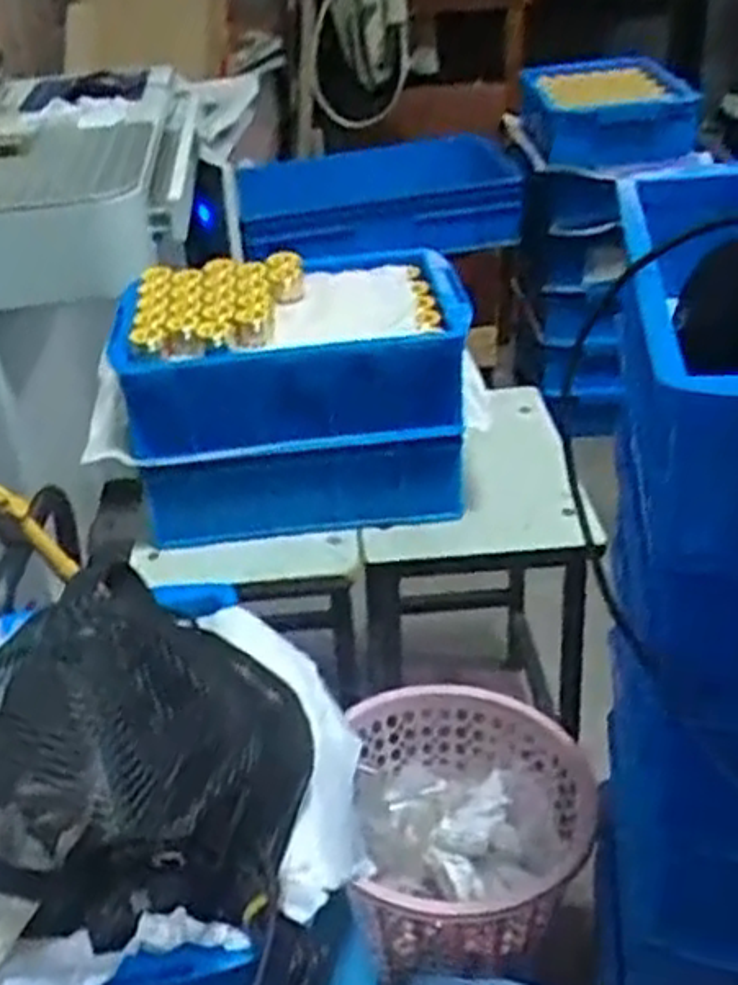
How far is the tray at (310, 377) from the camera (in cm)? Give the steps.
Endpoints: (109, 363), (471, 321)
Actual size ≈ 38.1 cm
Size in pixels = sqrt((471 - 109)^2 + (363 - 321)^2) = 364 px
Focal length ≈ 1060 px
Depth = focal length * actual size / size in pixels = 1060 * 38.1 / 364 = 111.0 cm
